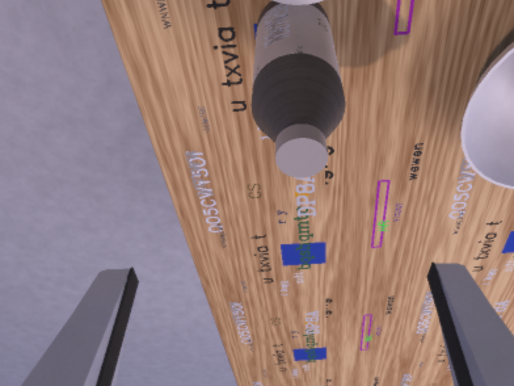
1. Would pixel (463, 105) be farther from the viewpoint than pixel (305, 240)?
no
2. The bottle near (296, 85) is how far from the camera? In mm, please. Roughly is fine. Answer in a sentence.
The range from the camera to the bottle near (296, 85) is 258 mm.
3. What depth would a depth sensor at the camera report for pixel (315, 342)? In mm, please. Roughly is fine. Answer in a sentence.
The z-distance from the camera to pixel (315, 342) is 762 mm.
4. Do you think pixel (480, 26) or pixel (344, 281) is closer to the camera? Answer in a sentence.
Between pixel (480, 26) and pixel (344, 281), the lens is nearest to pixel (480, 26).
